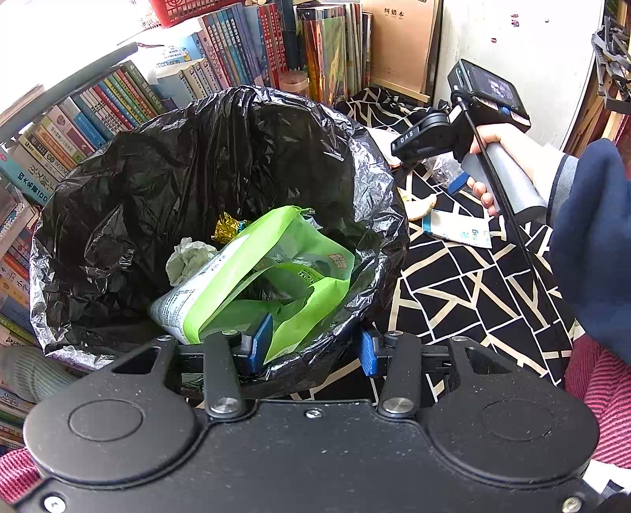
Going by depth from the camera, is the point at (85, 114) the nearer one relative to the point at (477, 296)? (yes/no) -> Yes.
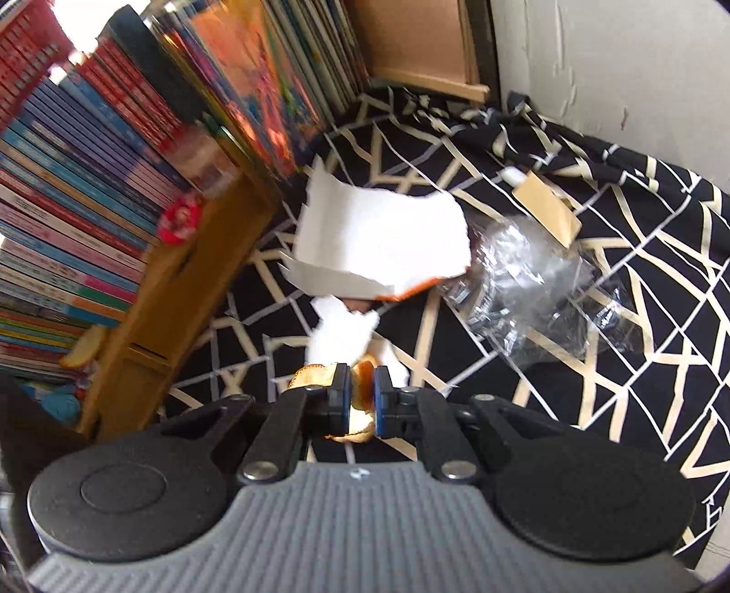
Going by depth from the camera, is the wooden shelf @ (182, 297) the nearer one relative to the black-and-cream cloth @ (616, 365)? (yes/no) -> No.
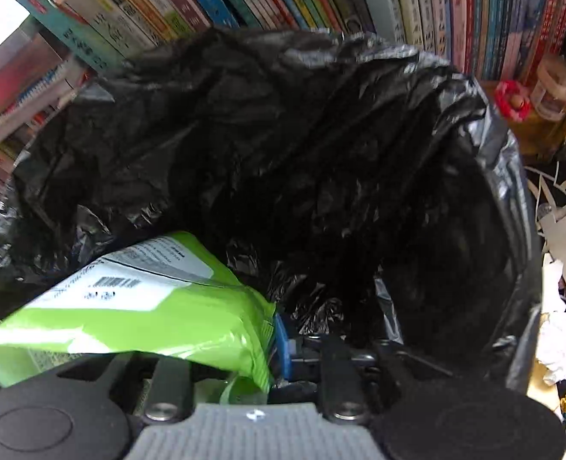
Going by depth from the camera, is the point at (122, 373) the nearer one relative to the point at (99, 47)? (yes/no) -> Yes.
